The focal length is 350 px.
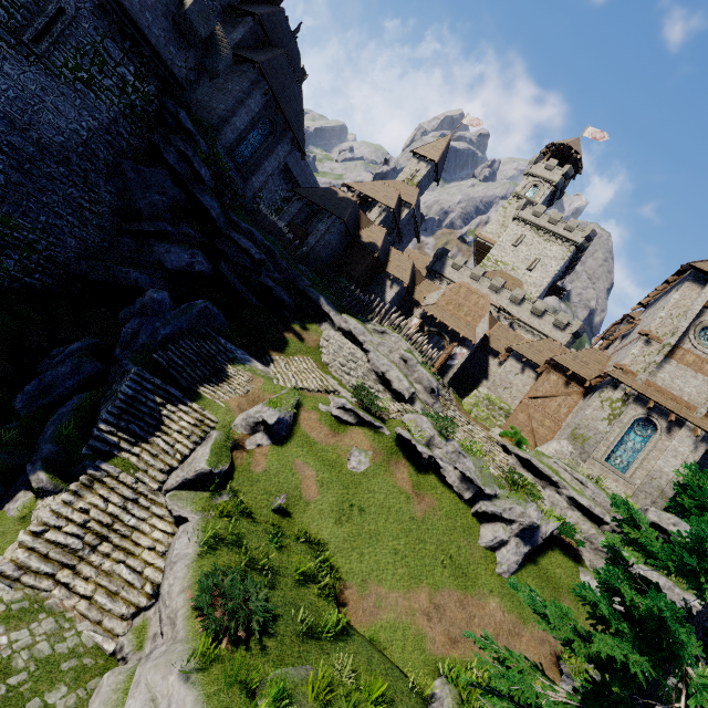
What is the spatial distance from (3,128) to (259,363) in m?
15.2

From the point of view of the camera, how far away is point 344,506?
14469 millimetres

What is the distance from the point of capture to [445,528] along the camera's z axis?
1523 centimetres

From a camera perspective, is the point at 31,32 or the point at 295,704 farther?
the point at 31,32

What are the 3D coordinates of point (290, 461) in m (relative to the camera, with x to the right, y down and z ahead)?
(-2.74, 4.64, 15.23)

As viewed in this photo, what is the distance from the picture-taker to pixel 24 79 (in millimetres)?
15062

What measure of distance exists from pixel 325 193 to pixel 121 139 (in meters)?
18.5

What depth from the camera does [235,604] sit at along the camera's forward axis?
7871 millimetres

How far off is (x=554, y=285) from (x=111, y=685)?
61.1m

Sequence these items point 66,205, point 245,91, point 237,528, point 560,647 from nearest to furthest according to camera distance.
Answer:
1. point 237,528
2. point 560,647
3. point 66,205
4. point 245,91

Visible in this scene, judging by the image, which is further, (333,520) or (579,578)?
(579,578)

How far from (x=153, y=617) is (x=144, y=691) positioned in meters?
3.11

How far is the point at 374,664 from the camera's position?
380 inches

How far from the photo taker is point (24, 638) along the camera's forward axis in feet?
25.7

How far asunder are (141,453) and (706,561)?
15148 millimetres

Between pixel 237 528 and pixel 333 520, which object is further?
pixel 333 520

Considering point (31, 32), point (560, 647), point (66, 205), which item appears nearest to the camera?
point (560, 647)

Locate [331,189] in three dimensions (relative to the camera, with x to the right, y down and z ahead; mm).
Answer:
(-2214, -16039, 34562)

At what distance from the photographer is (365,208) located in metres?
43.3

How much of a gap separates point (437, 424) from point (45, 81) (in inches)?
927

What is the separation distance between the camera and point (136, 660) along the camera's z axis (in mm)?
8539

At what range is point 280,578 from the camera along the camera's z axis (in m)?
10.8

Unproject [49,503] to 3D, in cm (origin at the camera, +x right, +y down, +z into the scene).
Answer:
(-902, 444, 1048)
